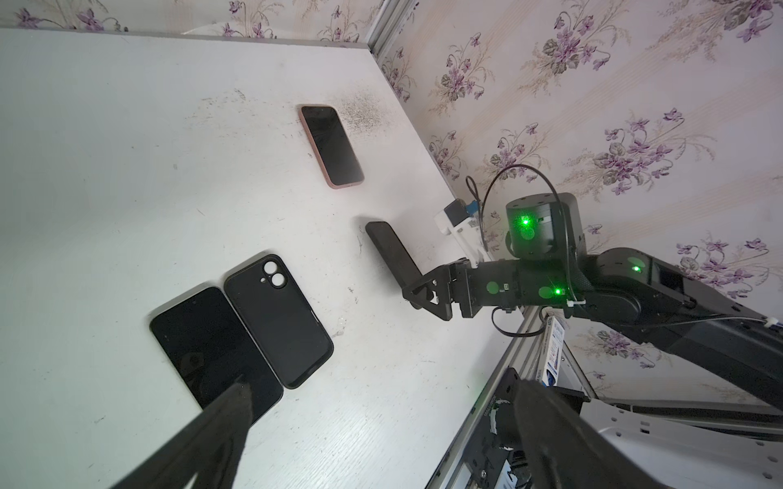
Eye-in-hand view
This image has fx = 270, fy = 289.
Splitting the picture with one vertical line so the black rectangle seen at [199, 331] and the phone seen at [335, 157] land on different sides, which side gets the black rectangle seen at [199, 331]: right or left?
Left.

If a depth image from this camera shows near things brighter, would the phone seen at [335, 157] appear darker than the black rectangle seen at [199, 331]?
Yes.

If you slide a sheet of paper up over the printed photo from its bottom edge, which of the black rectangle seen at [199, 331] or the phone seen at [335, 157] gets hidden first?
The black rectangle.

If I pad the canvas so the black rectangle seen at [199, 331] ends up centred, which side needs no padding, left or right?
Right.

